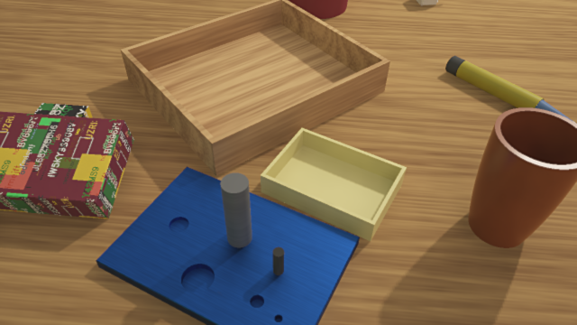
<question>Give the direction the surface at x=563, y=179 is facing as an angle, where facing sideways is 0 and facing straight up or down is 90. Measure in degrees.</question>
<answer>Approximately 1°</answer>
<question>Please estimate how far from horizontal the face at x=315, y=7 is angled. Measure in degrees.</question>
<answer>Approximately 86°</answer>
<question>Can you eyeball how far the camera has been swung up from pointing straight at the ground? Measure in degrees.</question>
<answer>Approximately 46°</answer>
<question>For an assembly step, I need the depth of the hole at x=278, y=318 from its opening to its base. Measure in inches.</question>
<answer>Approximately 0.2 inches</answer>
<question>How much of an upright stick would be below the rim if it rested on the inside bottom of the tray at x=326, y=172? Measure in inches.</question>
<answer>Approximately 0.7 inches</answer>
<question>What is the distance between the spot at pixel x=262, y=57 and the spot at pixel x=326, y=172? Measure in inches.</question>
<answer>Approximately 7.3 inches</answer>
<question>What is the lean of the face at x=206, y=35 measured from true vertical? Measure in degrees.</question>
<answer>Approximately 0°</answer>
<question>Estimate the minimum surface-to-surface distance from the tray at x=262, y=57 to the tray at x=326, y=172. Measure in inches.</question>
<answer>Approximately 0.5 inches</answer>
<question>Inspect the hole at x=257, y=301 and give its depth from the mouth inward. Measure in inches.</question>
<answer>Approximately 0.2 inches</answer>
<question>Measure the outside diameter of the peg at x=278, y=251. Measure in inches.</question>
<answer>Approximately 0.3 inches</answer>
